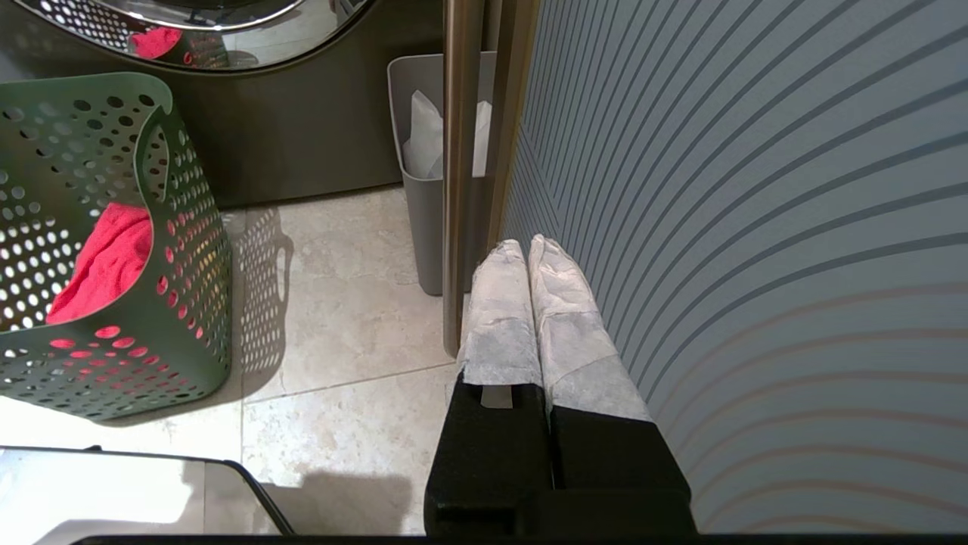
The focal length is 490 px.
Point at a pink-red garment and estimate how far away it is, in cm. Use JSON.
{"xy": [156, 42], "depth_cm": 63.7}
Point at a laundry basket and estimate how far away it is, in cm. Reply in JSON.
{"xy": [95, 144], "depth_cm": 70.2}
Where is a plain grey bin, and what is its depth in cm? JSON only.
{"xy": [414, 73], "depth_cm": 72.9}
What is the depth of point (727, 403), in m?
0.230
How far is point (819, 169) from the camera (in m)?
0.163
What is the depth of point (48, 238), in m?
0.716
